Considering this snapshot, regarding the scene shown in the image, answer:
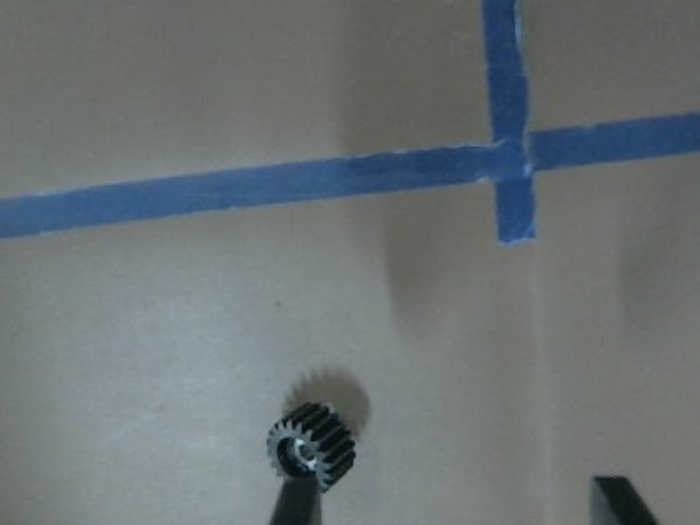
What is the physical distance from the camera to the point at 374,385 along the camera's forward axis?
8.22 inches

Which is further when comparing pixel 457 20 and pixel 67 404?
pixel 67 404

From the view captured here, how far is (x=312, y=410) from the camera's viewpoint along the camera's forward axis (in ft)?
0.684

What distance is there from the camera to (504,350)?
20.4 centimetres

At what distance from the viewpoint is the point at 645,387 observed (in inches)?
8.07

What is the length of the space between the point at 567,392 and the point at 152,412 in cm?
11.2

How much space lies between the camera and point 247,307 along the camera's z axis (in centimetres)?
20.5

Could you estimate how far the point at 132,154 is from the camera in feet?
0.640

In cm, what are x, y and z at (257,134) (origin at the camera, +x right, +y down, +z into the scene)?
(-2.3, -3.2, 19.2)

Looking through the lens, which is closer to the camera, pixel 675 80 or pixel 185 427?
pixel 675 80

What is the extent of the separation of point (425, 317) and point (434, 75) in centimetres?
6.2

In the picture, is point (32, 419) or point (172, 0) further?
point (32, 419)

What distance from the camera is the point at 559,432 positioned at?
0.210m

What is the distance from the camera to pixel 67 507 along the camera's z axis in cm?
22.4

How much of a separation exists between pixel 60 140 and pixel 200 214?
0.038 meters

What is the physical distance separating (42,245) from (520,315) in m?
0.124

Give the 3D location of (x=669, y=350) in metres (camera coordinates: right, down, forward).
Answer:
(0.085, 0.023, 0.202)

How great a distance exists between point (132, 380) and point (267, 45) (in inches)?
3.76

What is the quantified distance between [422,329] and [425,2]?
82 millimetres

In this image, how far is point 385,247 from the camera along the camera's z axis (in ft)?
0.650

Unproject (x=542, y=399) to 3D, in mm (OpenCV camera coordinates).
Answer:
(52, 37, 207)
